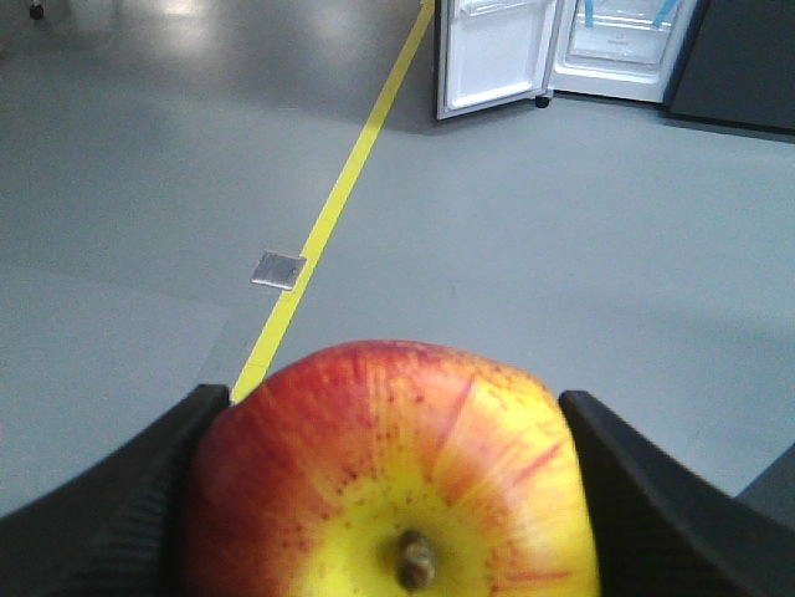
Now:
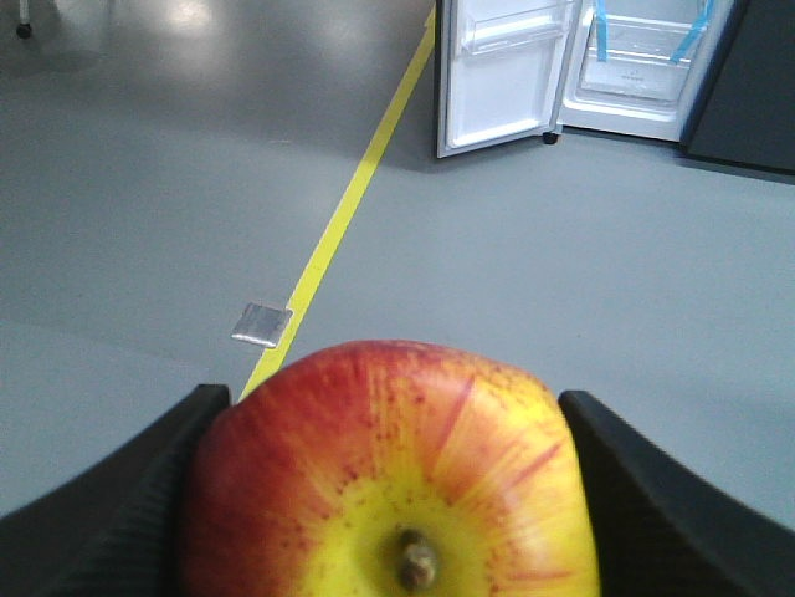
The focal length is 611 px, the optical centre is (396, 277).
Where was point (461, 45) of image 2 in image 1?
[459, 7]
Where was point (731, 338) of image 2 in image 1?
[711, 273]
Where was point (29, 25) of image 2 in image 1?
[41, 7]
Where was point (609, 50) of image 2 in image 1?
[595, 16]
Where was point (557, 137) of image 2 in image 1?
[548, 101]
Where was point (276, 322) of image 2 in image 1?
[291, 268]
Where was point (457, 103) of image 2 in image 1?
[456, 65]
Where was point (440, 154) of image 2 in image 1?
[440, 116]
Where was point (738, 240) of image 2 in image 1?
[717, 189]
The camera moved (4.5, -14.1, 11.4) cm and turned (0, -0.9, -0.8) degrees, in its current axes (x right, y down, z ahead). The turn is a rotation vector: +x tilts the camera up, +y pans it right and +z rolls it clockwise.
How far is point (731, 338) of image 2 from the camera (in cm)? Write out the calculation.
In image 1: (711, 273)
Lens distortion: small
Corrected for the turn = (711, 273) rotated by (0, 0.9, 0.8) degrees = (723, 277)
Parallax in y = 277 - 338 = -61 px
Pixels from centre = 277 - 277 = 0 px
Depth = (focal length * move down - pixels from centre * move ahead) / parallax = (611 * (-14.1) - 0 * 11.4) / (-61) = (-8615.1 - 0) / (-61) = -8615.1 / (-61) = 141.2 cm
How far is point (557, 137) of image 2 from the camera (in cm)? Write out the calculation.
In image 1: (548, 101)
Lens distortion: small
Corrected for the turn = (548, 101) rotated by (0, 0.9, 0.8) degrees = (561, 102)
Parallax in y = 102 - 137 = -35 px
Pixels from centre = 102 - 277 = -175 px
Depth = (focal length * move down - pixels from centre * move ahead) / parallax = (611 * (-14.1) - (-175) * 11.4) / (-35) = (-8615.1 - (-1995)) / (-35) = -6620.1 / (-35) = 189.1 cm
